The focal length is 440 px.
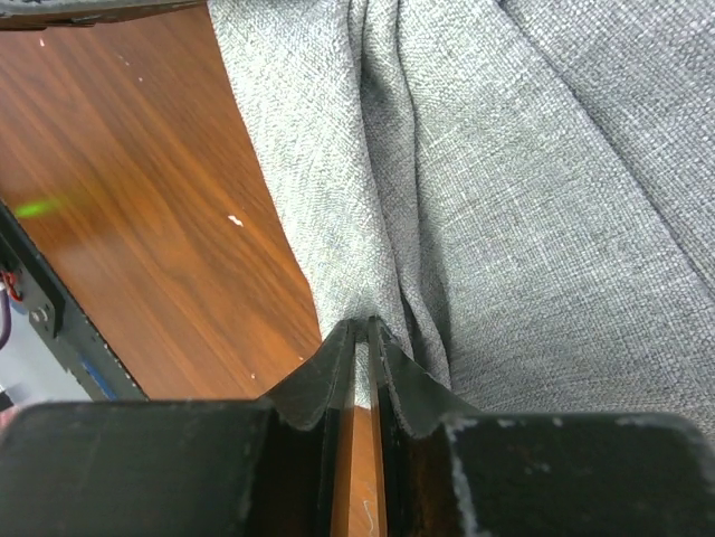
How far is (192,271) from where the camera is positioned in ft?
0.73

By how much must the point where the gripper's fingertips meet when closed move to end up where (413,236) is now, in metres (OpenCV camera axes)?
(0.015, -0.029, -0.019)

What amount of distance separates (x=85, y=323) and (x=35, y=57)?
20.1 cm

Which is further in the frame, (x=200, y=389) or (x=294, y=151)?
(x=200, y=389)

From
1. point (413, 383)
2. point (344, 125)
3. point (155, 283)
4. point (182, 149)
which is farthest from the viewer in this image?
point (155, 283)

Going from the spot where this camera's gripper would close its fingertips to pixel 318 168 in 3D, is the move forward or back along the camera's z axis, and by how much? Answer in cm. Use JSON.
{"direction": "back", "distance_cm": 2.6}

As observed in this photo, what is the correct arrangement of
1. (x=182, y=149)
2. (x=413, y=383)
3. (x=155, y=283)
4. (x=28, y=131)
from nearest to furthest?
(x=413, y=383) < (x=182, y=149) < (x=155, y=283) < (x=28, y=131)

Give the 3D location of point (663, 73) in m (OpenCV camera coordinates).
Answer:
(0.058, -0.040, 0.086)

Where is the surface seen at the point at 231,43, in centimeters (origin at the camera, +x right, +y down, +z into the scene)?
(-3.8, -6.6, 12.4)

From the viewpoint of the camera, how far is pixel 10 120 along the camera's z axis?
285 millimetres

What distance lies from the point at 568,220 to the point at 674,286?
0.089ft

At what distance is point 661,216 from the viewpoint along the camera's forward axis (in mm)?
95

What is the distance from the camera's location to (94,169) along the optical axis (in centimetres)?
24.4

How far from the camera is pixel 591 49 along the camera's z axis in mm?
90

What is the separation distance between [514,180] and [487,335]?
0.05m

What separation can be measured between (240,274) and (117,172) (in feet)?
0.32

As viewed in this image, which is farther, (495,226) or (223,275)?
(223,275)

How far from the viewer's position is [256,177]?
0.17m

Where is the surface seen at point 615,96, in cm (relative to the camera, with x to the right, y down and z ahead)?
(5.2, -3.7, 9.1)

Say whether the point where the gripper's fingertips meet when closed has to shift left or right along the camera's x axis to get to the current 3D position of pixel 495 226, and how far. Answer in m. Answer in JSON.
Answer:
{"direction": "right", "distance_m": 0.036}

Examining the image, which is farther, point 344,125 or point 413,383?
point 344,125

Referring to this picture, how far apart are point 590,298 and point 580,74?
53 millimetres

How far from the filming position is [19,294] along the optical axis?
396mm

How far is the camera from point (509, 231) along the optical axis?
0.12 metres

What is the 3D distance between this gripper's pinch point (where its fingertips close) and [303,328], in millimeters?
47

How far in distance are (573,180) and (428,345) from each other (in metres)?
0.07

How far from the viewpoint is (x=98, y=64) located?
0.20m
